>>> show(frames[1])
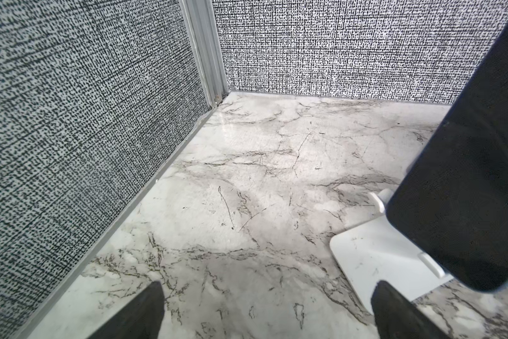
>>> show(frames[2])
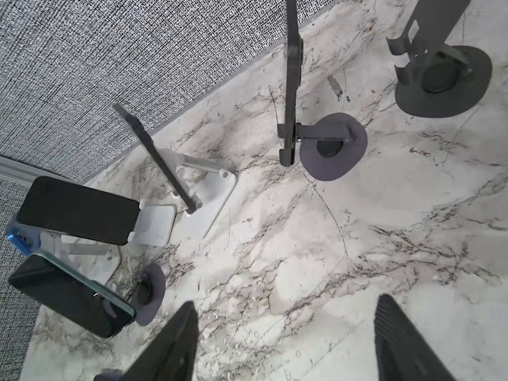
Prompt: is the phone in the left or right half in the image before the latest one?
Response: Right

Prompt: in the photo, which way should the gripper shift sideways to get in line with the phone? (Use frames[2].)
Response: Left

